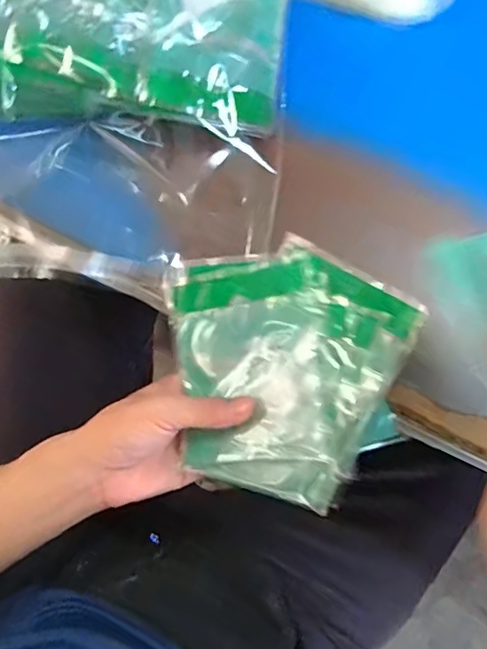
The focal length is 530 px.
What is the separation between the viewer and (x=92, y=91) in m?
0.378

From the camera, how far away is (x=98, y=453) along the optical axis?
0.357 m

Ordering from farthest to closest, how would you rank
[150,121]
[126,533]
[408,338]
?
[126,533] → [150,121] → [408,338]

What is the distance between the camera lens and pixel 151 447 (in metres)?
0.354

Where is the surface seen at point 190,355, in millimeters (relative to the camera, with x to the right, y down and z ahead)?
(-40, 22, 394)

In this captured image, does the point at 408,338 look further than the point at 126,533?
No

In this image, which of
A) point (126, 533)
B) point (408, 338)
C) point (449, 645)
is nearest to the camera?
point (408, 338)

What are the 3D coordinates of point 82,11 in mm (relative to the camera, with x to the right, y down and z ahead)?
(-122, -237, 384)

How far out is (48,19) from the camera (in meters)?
0.380

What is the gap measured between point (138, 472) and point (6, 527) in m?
0.093

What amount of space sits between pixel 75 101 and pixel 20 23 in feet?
0.230

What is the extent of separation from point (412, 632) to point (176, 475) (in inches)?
34.96

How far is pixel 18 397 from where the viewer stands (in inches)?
19.79

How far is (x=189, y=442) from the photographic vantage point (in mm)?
387

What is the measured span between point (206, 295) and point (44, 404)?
22.9cm

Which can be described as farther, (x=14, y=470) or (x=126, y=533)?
(x=126, y=533)

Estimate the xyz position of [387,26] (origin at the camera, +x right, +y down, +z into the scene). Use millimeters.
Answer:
(126, -263, 465)

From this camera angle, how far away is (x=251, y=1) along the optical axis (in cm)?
40.8

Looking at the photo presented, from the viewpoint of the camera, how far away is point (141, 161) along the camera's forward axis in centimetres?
39.8

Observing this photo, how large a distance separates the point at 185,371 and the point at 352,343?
12.4 centimetres

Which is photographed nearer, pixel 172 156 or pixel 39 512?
pixel 39 512

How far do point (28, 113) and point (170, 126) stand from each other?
0.107 metres

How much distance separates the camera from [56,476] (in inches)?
14.07
